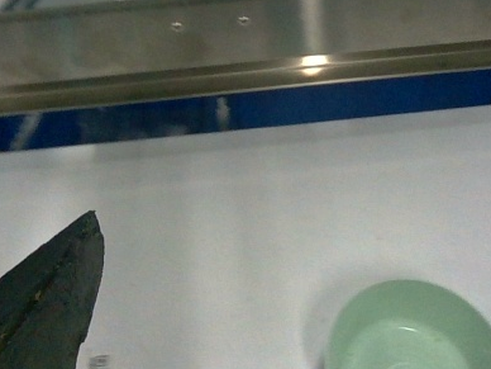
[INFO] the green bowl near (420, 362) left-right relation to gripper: Right.
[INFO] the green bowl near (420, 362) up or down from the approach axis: Down.
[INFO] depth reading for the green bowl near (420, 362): 37 cm.
